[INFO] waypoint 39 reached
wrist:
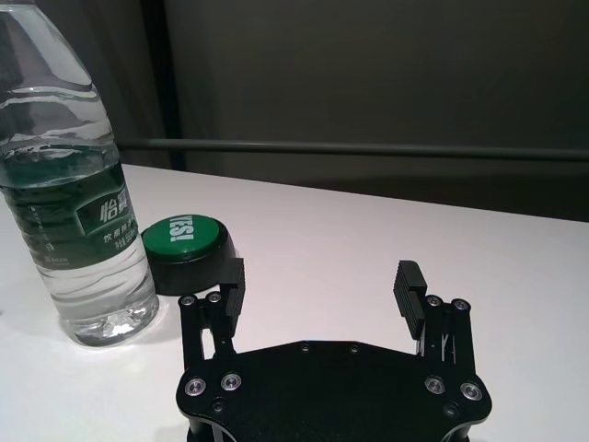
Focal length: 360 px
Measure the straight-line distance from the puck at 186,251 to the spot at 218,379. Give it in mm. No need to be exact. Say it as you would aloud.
one hundred seventy-four millimetres
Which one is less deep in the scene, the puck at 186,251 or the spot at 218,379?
the spot at 218,379
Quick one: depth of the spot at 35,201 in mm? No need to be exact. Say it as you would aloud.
one hundred eighty-one millimetres
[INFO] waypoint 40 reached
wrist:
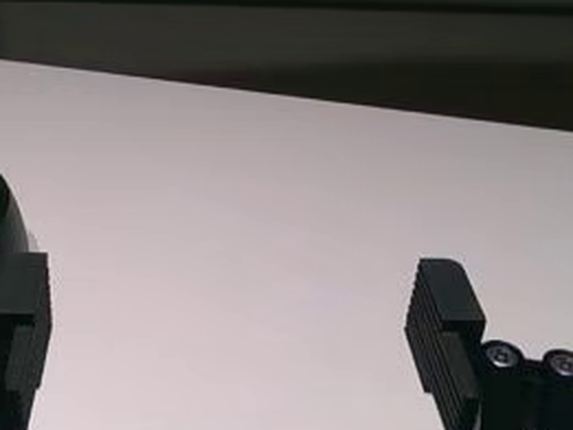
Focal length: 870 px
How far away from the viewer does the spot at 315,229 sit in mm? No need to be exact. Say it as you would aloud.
three hundred forty-six millimetres
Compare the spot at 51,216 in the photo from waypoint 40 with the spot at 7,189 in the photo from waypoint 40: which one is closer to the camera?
the spot at 7,189 in the photo from waypoint 40
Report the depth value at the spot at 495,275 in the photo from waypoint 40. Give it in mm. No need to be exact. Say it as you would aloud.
three hundred thirty millimetres
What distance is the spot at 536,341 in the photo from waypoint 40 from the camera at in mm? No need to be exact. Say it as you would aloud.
three hundred two millimetres
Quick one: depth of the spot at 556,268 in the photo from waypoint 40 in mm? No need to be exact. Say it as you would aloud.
three hundred thirty-five millimetres
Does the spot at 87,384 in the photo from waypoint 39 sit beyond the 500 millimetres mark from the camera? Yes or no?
no
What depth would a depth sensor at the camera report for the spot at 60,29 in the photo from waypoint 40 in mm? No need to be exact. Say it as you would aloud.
eight hundred eight millimetres
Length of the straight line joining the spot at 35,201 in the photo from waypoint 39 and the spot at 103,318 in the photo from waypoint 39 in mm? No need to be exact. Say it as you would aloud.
eighty-nine millimetres
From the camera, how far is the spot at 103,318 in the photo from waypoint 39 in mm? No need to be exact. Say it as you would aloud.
two hundred thirty-three millimetres
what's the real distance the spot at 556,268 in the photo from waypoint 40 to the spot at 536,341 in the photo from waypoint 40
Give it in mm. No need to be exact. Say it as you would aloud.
forty-three millimetres
